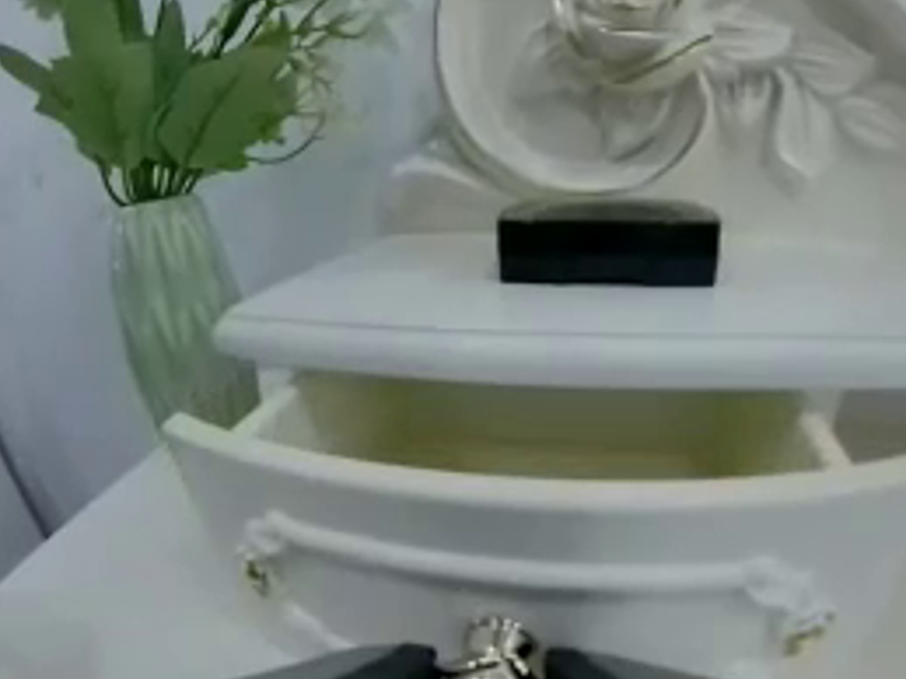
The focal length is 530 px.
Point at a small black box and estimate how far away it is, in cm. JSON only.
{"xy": [610, 243], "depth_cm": 14.7}
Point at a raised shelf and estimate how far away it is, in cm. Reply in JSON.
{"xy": [841, 330], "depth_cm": 11.6}
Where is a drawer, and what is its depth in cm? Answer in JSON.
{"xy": [564, 526], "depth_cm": 10.1}
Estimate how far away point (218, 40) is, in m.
0.168
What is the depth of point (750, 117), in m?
0.202
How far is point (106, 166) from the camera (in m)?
0.179
